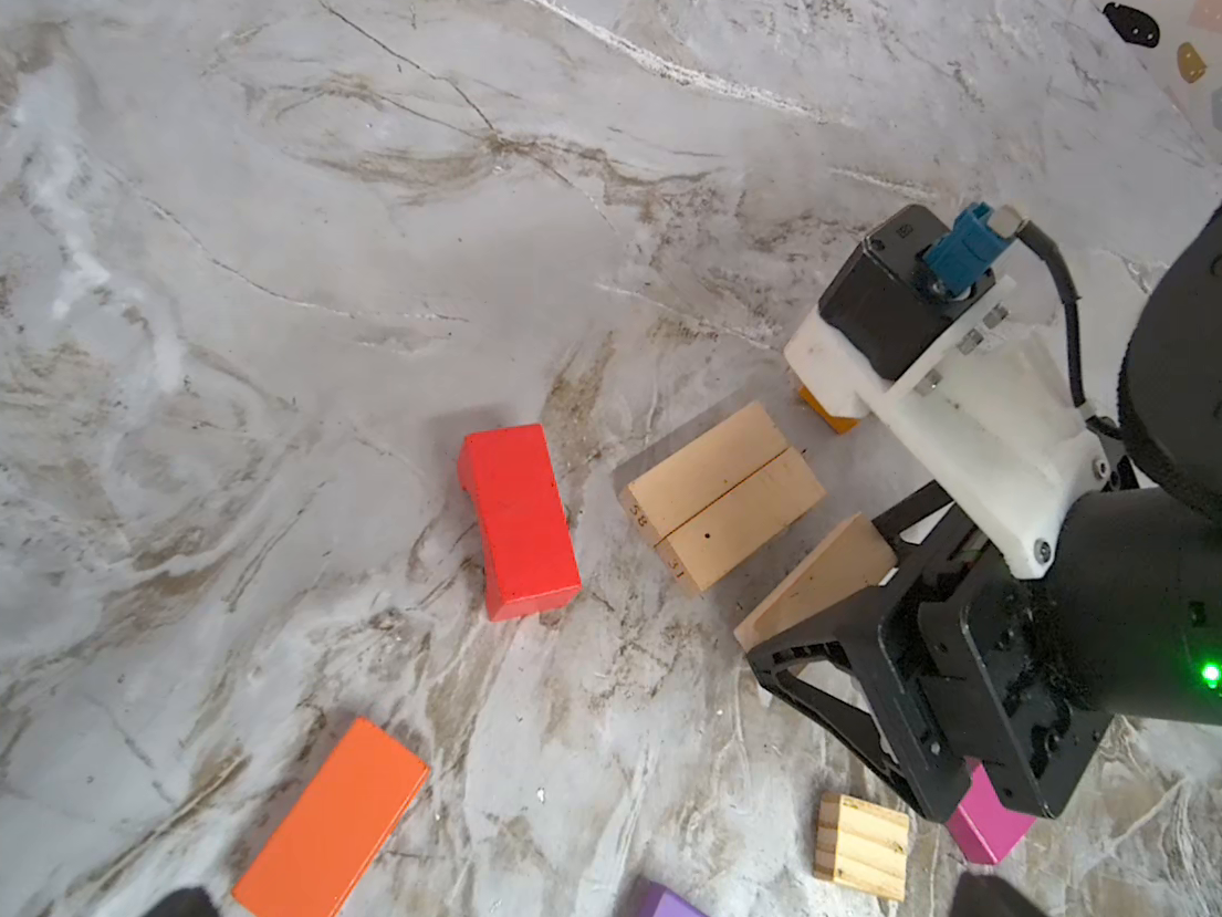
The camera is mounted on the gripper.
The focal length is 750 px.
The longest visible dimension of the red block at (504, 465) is 6.3 cm.
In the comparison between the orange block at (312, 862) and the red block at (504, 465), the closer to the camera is the orange block.
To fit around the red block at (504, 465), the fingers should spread 3.0 cm.
